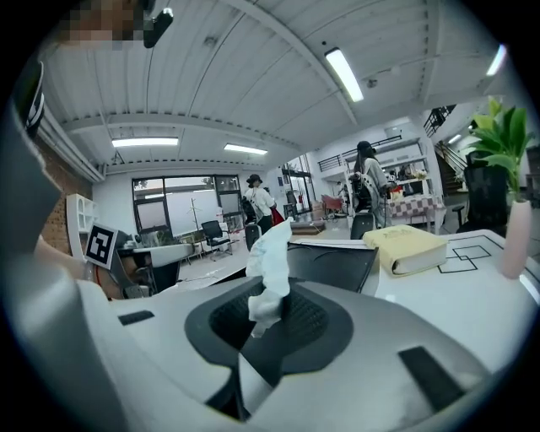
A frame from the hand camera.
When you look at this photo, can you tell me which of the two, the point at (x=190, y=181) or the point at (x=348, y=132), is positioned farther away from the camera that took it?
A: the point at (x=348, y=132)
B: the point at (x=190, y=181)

B

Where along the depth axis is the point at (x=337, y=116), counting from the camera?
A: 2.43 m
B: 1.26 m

A

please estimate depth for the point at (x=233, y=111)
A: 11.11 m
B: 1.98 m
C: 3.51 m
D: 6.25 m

B

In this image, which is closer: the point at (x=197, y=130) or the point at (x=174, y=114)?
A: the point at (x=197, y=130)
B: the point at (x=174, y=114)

B

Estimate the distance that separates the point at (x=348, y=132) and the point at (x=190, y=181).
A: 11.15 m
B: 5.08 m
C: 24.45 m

B

